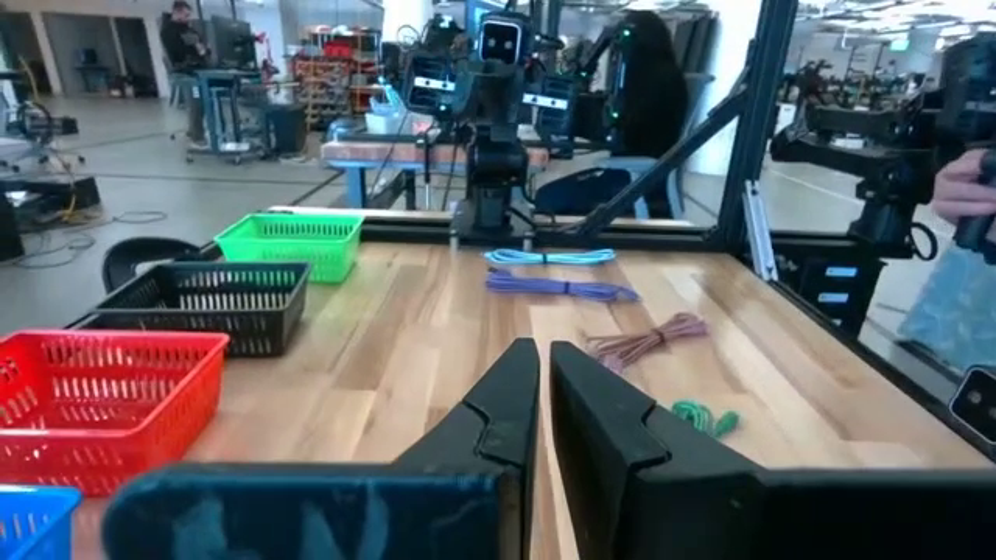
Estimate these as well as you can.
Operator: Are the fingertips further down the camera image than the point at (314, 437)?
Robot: No.
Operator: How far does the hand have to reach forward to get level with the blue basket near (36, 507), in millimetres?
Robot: About 83 mm.
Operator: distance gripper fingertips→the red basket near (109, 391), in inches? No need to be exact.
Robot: About 16 in.
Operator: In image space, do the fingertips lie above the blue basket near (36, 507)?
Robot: Yes.
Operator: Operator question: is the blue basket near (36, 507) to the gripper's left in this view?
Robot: Yes.
